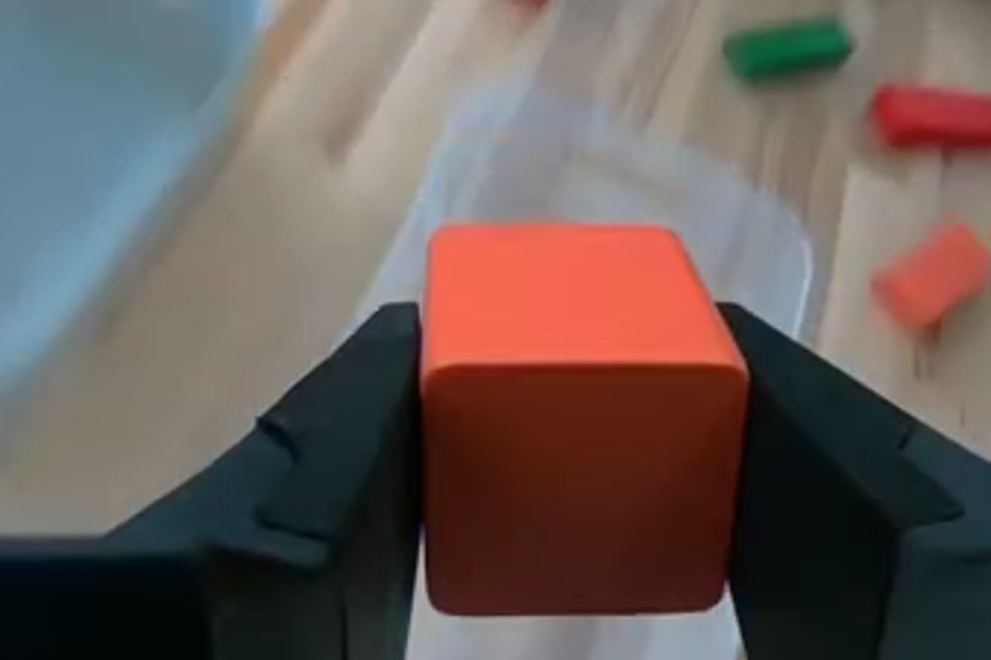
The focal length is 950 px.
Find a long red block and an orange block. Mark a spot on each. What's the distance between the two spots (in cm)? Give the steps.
Long red block: at (945, 118), depth ≈ 49.5 cm
Orange block: at (579, 356), depth ≈ 8.3 cm
Offset in the image plane ≈ 24.1 cm
Depth offset = 49.5 − 8.3 = 41.2 cm
Distance = √(offset in the image plane² + depth offset²) = √(24.1² + 41.2²) = 47.7 cm
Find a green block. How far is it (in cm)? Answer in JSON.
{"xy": [796, 48], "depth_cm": 49.5}
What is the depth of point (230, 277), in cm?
36.5
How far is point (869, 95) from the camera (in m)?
0.51
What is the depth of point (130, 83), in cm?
39.4
